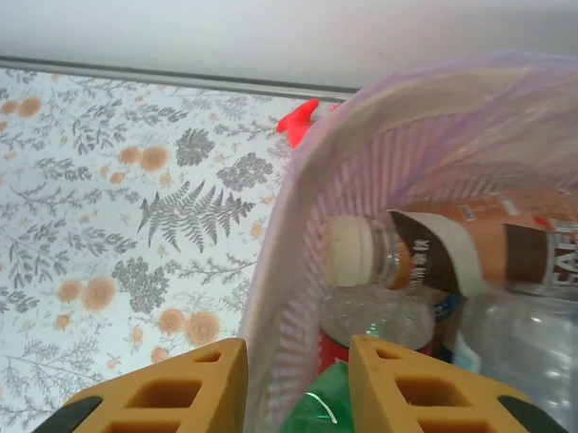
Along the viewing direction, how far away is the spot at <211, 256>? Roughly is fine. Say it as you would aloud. Eighteen inches.
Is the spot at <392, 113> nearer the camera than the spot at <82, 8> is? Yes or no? Yes.
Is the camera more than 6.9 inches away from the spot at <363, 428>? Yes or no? No.
